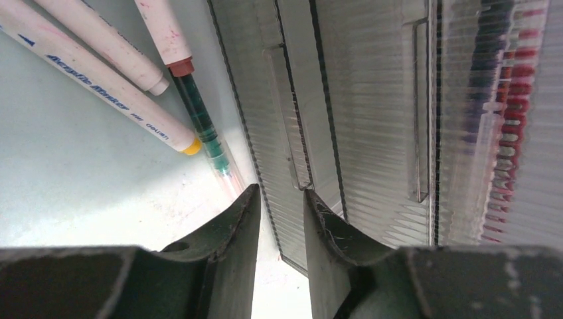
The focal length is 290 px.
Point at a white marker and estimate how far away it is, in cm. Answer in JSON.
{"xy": [24, 24], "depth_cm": 9.7}
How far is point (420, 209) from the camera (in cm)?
11.3
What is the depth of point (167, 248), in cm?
7.7
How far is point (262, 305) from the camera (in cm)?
21.8
